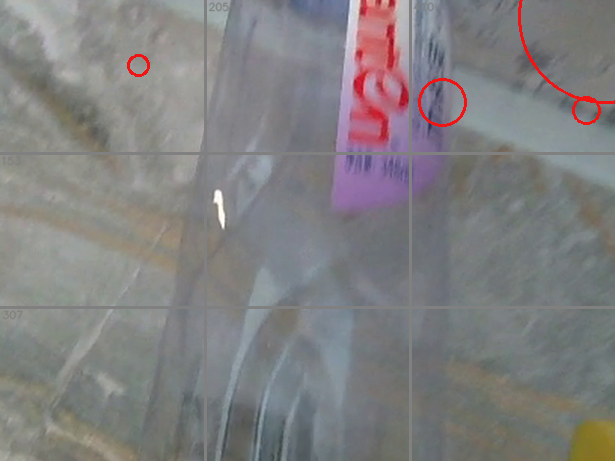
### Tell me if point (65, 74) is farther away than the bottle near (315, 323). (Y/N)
Y

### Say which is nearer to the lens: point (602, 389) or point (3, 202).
point (602, 389)

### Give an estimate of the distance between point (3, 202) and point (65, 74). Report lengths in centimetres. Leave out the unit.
4.6

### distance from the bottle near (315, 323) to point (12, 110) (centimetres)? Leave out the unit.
11.4

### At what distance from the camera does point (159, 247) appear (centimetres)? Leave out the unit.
15.8

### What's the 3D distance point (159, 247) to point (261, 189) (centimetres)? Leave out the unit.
3.2

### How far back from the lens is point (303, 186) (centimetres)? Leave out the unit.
16.4

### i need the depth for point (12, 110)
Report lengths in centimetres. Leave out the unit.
17.6

